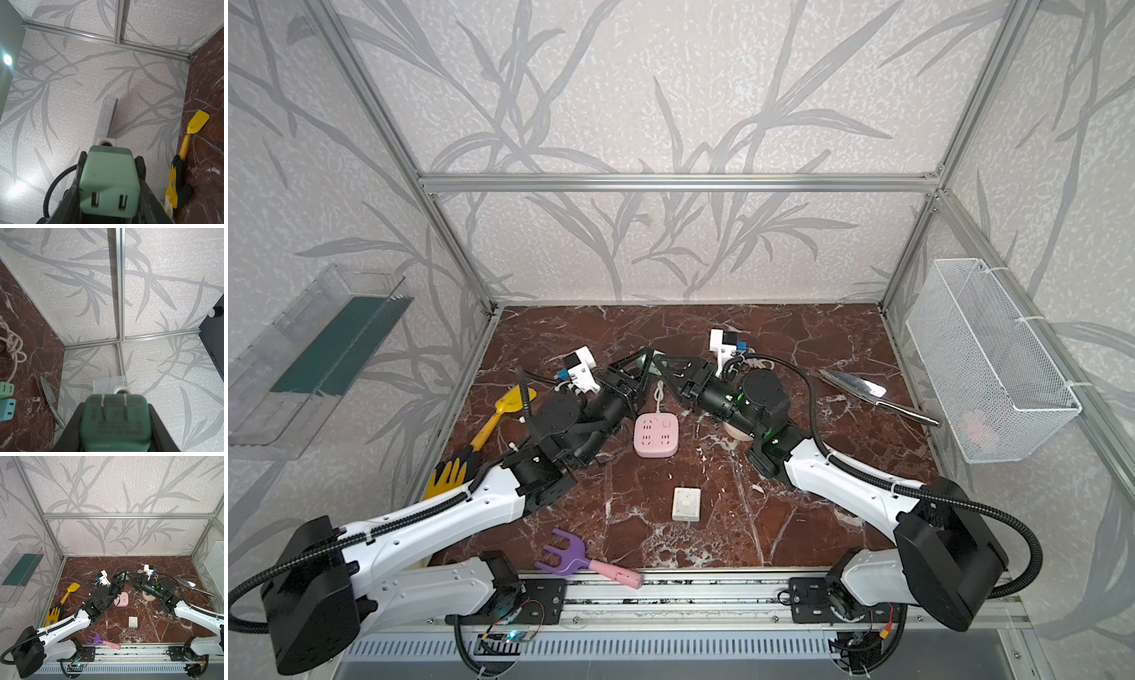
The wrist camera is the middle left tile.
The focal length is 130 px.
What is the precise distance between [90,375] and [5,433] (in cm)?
45.7

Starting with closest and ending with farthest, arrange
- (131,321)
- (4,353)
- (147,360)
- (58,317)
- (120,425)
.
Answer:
1. (120,425)
2. (4,353)
3. (58,317)
4. (131,321)
5. (147,360)

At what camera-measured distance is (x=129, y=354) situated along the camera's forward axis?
2.741 feet

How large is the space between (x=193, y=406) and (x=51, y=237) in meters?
0.93

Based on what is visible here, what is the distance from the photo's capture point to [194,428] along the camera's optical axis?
601 mm

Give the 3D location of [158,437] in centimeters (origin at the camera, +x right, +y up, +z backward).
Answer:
(2.4, -4.7, -6.4)

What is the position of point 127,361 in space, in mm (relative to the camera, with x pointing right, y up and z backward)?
(102, -128, -815)

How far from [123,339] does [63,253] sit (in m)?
0.56

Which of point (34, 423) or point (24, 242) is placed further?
point (34, 423)

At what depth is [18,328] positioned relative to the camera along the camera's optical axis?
1.501 feet

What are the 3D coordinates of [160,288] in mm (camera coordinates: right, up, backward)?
(233, 232, -590)

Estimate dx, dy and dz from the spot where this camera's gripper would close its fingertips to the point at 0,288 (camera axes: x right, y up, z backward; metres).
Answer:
(-0.343, 0.196, -0.309)

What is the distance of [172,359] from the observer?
0.79 m

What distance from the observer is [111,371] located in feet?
2.61

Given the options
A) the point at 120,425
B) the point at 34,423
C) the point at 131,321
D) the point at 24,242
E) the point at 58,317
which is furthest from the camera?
the point at 131,321

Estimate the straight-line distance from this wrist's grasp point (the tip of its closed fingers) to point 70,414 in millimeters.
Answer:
717

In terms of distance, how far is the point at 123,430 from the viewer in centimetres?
6.9

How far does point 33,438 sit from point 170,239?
826mm

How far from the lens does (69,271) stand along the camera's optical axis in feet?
1.66

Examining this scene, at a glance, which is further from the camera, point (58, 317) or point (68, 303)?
point (58, 317)

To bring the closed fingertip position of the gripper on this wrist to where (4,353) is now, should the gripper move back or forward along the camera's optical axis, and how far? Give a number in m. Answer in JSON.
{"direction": "forward", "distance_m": 0.298}

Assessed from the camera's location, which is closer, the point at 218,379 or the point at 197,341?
the point at 218,379

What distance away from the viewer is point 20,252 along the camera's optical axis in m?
0.44

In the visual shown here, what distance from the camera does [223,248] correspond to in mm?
463

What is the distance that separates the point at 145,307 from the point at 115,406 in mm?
660

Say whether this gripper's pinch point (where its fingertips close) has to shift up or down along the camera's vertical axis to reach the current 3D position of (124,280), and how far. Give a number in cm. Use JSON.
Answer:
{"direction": "up", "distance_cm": 28.4}

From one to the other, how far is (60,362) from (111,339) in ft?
1.13
